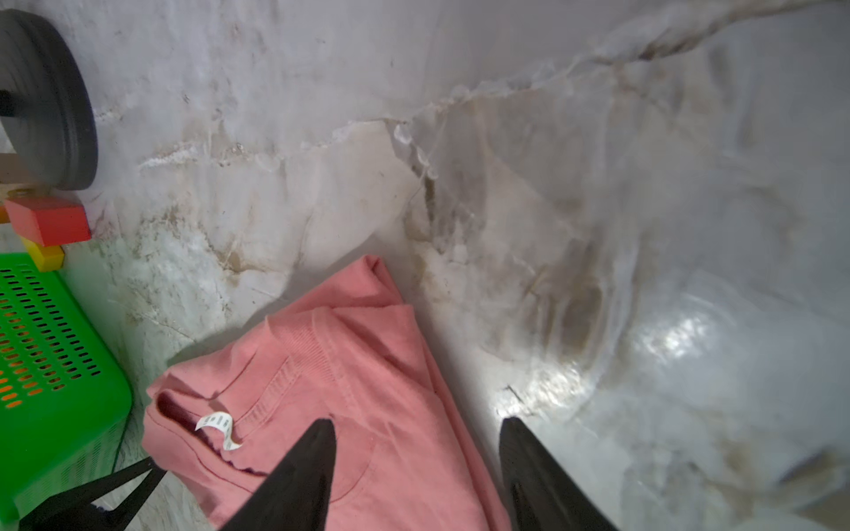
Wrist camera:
> Sideways move to line up with the green basket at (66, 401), please. Use millimetres. No need to be exact.
309 mm left, more or less.
> How far ahead, along the approach direction, is the green basket from the gripper fingers? Use millimetres. No need to be exact.
117 mm from the fingertips.
